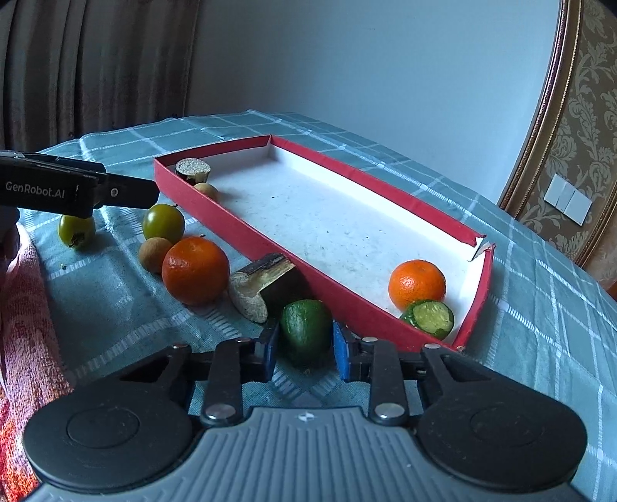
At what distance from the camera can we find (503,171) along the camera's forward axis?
2.261 feet

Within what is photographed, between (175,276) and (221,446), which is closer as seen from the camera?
(221,446)

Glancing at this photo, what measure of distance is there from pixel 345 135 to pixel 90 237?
60.0 centimetres

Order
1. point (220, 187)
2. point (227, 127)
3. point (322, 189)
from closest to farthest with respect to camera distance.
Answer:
point (220, 187), point (322, 189), point (227, 127)

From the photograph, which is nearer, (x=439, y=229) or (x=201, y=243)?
(x=201, y=243)

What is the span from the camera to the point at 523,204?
0.648 meters

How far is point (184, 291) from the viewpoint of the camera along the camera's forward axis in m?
0.160

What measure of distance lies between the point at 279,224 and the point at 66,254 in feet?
0.633

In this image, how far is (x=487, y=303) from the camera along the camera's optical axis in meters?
0.241

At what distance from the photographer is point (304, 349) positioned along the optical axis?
13.2 centimetres

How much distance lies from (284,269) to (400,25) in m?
0.872

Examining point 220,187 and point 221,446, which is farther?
point 220,187

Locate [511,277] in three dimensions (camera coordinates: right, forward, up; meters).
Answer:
(0.261, 0.296, -0.026)

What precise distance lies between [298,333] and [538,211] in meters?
0.866

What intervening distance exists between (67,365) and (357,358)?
6.09 inches

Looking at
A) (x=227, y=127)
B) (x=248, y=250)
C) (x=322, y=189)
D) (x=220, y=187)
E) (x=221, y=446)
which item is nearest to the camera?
(x=221, y=446)

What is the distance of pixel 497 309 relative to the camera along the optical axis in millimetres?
237

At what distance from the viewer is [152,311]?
16.1 cm

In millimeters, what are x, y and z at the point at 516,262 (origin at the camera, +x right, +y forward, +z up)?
(305, 334, -8)

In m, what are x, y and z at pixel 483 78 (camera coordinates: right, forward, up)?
(0.508, 0.587, 0.505)

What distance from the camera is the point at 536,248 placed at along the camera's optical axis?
0.401 metres

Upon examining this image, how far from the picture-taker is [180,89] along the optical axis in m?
0.963

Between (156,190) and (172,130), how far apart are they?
1.209 feet
